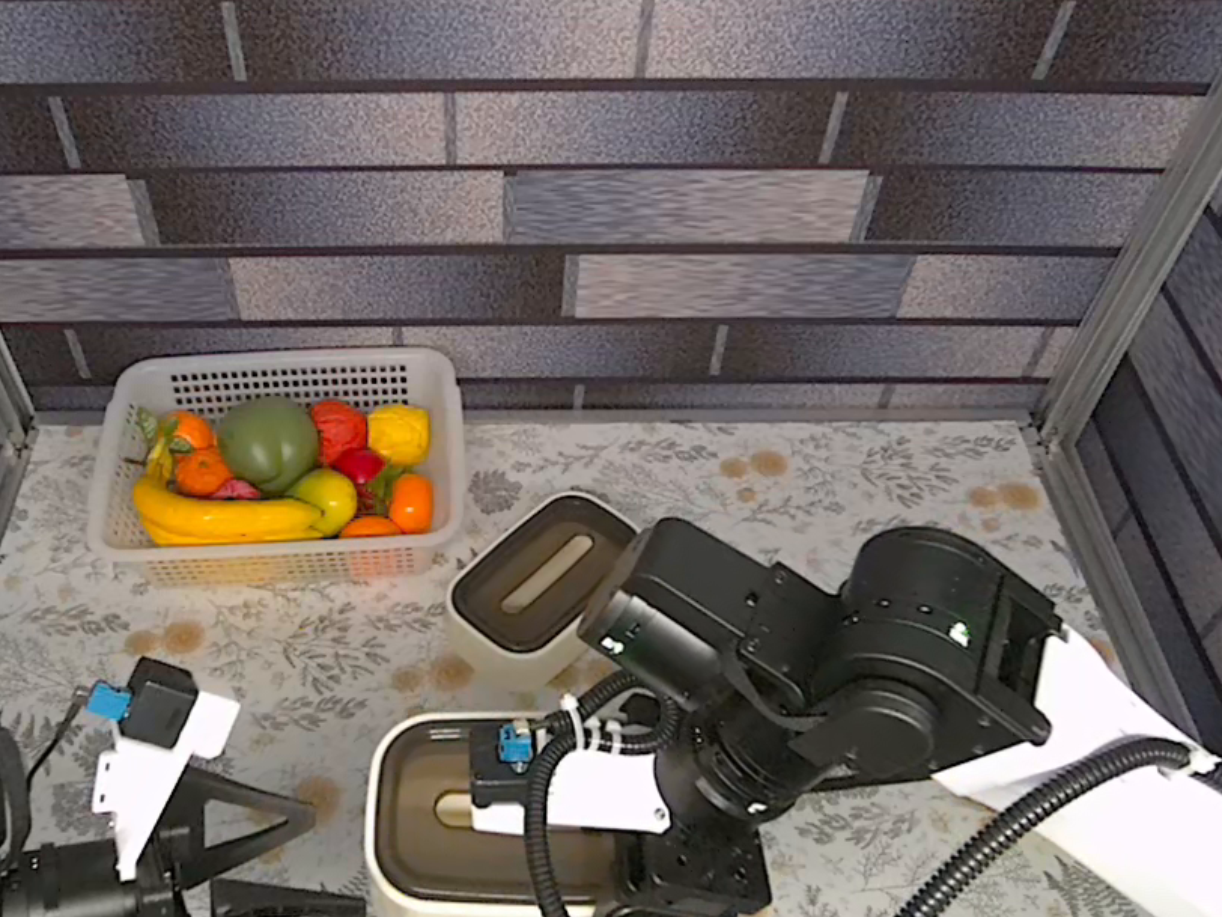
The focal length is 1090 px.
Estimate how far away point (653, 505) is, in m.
1.161
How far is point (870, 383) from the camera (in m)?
1.255
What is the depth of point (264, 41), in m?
0.944
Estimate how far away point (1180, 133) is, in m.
1.006
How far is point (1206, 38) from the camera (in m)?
0.942
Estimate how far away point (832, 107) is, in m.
0.997
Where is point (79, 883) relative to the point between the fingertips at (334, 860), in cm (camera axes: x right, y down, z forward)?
-10.6, -1.1, -6.7
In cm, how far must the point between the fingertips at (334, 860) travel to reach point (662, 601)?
24.0
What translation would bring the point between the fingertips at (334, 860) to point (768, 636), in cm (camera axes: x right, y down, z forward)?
18.8, -12.9, -12.8
